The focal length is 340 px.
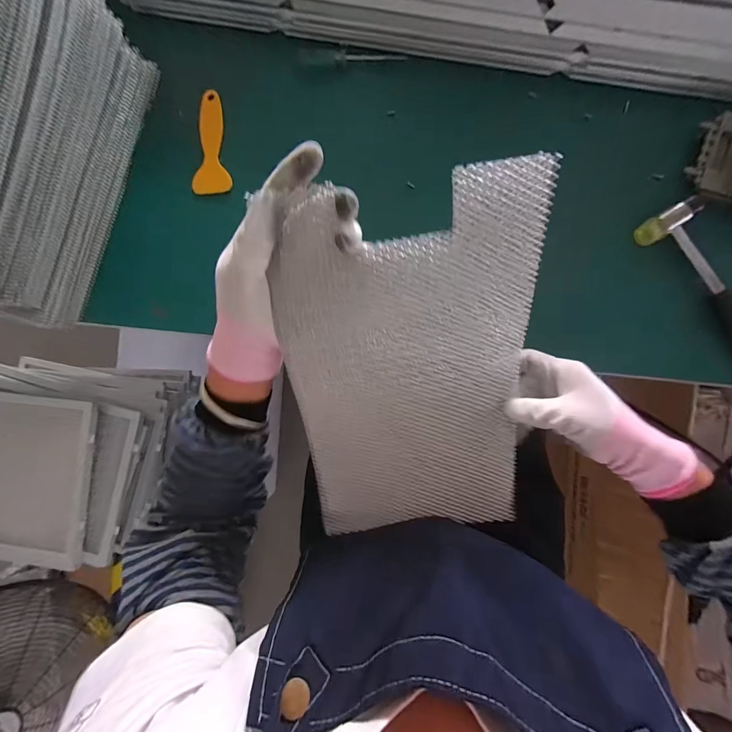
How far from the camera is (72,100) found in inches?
14.14

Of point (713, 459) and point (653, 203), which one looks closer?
point (653, 203)

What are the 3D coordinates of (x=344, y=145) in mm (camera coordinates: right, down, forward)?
(-28, -282, 433)

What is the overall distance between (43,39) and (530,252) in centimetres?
49.5

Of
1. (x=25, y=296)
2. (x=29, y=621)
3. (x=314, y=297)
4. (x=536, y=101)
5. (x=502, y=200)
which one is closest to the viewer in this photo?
(x=502, y=200)

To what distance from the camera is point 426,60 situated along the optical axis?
40.9 centimetres

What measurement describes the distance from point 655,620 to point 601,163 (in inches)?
28.32

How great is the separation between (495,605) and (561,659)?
0.037 m

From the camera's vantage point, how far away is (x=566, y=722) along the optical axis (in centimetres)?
15.6

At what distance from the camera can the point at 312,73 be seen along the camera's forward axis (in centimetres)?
40.4

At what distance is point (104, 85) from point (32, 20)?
2.76 inches

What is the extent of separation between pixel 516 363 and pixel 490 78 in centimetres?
36.4

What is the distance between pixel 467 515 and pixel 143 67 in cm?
64.1

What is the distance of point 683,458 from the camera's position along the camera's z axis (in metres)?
0.262

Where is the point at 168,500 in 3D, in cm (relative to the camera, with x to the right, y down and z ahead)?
(-17.8, 12.2, 30.6)

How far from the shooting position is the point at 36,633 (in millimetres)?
724

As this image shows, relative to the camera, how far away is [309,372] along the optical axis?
0.289 meters

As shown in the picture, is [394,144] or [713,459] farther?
[713,459]

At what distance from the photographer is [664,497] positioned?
276 mm

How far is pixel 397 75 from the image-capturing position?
41.4 centimetres

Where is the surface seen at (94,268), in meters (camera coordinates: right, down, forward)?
(-0.340, -0.122, 0.422)

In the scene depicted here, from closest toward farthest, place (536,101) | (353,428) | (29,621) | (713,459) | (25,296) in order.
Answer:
1. (353,428)
2. (25,296)
3. (536,101)
4. (713,459)
5. (29,621)
